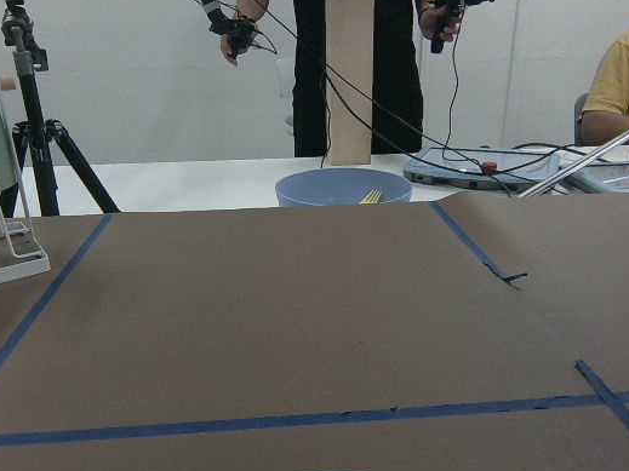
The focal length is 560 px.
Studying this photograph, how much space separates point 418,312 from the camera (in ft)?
1.49

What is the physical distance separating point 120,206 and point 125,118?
5.053 ft

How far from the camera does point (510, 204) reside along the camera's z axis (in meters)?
0.70

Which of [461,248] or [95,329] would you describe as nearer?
[95,329]

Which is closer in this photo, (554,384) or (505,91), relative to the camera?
(554,384)

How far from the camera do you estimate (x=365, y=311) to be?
454 mm

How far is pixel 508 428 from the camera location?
0.33m

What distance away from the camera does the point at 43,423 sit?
13.17 inches

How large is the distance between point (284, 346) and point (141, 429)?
0.12m

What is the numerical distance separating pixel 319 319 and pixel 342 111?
2.853ft

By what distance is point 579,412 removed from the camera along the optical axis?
337mm

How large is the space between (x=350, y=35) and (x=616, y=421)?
3.360ft

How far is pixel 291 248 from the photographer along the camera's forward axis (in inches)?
22.83

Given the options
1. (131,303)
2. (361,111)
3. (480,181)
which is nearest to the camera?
(131,303)

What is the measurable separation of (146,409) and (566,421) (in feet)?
0.83

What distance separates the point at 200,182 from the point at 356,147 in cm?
35.7

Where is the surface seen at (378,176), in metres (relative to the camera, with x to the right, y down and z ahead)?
(0.099, -0.092, 0.875)

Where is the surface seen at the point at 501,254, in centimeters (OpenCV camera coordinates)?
(18.4, 1.9, 55.5)

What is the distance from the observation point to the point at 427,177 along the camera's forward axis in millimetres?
1128

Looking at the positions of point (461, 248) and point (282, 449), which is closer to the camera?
point (282, 449)

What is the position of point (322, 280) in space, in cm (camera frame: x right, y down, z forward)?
(0.8, 4.1, 50.9)

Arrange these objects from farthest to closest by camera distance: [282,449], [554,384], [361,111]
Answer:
[361,111] > [554,384] > [282,449]

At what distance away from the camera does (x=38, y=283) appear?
0.51 m
